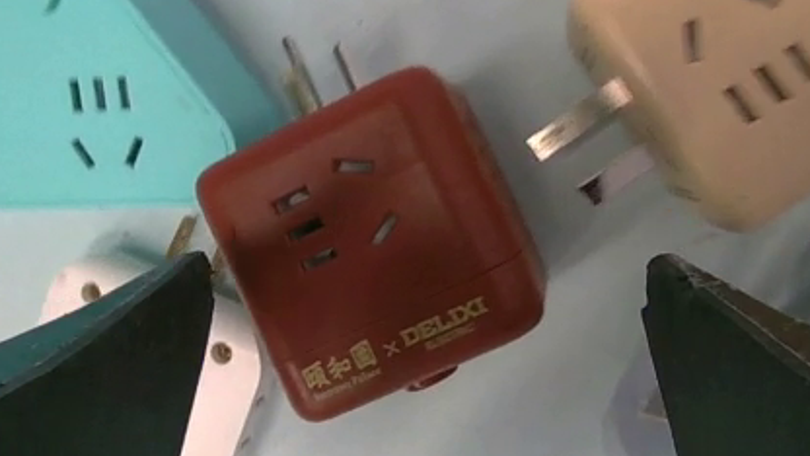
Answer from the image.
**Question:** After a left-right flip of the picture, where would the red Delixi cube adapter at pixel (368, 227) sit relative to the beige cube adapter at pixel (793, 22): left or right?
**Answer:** right

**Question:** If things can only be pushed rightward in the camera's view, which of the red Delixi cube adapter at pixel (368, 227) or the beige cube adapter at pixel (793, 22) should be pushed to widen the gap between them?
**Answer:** the beige cube adapter

